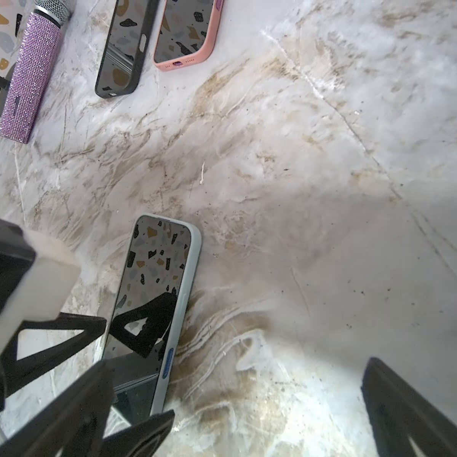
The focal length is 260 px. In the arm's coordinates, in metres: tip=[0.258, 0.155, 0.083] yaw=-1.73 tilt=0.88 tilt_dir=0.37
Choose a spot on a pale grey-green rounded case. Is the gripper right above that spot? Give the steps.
Pale grey-green rounded case: pixel (181, 300)
Where the gripper would land: (297, 345)
Offset right in the picture ≈ -0.087 m
Offset up in the picture ≈ 0.025 m
Picture right, in the arm's axes = (cos(yaw), sin(yaw)) = (cos(-1.73), sin(-1.73)) = (-0.159, -0.987)
Picture up, in the arm's axes = (-sin(yaw), cos(yaw)) = (0.987, -0.159)
Move = offset right × picture right + offset up × picture up = -0.087 × (-0.159, -0.987) + 0.025 × (0.987, -0.159) = (0.039, 0.082) m
Goal = tip + move = (0.258, 0.155) + (0.039, 0.082) = (0.297, 0.237) m
Length of the move = √(0.039² + 0.082²) = 0.091 m
Lined up (within 0.02 m)? 0.091 ≥ 0.02, so no
